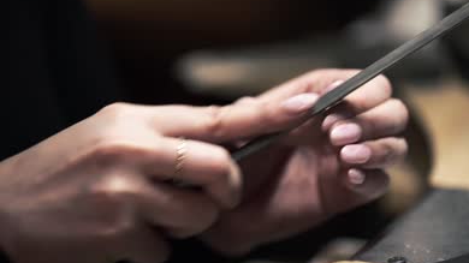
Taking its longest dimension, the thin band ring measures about 1.7 cm.
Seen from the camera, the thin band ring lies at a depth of 64.1 cm.
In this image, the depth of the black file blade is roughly 64.8 cm.
